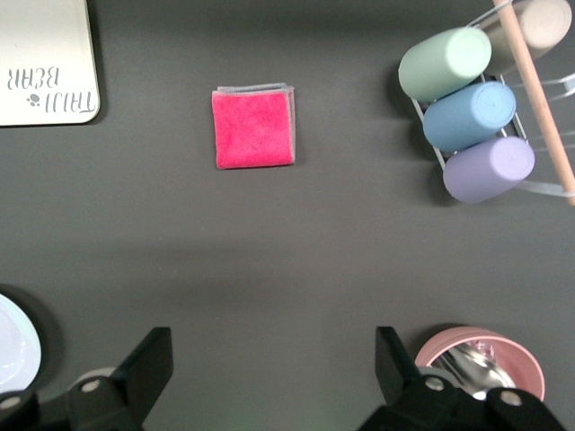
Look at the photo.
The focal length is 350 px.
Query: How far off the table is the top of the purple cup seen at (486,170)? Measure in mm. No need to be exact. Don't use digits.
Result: one hundred sixty-two millimetres
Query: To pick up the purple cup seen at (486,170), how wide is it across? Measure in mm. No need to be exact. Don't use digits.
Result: sixty-five millimetres
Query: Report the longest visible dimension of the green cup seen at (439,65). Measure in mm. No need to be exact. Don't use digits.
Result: one hundred sixteen millimetres
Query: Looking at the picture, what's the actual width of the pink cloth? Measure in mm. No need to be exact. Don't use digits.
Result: one hundred nineteen millimetres
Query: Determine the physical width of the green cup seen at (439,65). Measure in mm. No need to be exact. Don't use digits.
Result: sixty-eight millimetres
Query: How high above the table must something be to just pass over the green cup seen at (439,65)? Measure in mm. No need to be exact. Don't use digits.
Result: one hundred fifty-six millimetres
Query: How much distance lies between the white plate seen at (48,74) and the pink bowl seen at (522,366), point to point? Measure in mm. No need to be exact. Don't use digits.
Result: eight hundred sixty-seven millimetres
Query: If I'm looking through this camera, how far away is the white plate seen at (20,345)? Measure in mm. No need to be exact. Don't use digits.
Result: six hundred seven millimetres
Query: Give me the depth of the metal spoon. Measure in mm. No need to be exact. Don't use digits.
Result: five hundred fifty-four millimetres
